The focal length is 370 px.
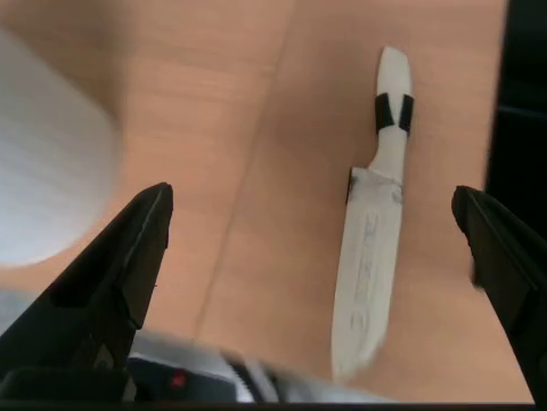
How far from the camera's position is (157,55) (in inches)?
15.56

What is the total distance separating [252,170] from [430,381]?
226 millimetres

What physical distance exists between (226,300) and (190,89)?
210 millimetres

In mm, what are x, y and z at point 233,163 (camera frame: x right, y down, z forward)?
(-37, -39, 349)

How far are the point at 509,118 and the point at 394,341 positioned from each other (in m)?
0.228

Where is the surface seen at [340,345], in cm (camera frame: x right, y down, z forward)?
(5.2, 10.8, 28.7)

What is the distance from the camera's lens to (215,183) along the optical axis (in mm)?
345

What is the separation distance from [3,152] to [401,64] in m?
0.328

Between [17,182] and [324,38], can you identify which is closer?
[17,182]

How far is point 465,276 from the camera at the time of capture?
299 mm

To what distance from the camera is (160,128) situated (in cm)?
36.8

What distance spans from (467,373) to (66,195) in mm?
336

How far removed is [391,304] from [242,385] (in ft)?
0.443

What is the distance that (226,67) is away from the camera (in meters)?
0.383

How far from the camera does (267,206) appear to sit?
0.334m

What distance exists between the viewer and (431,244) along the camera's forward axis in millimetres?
308

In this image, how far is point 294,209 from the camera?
33.0 cm

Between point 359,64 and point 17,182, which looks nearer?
point 17,182

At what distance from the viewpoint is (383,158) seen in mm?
318

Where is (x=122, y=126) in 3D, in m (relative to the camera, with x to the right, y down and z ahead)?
(-0.147, -0.078, 0.372)
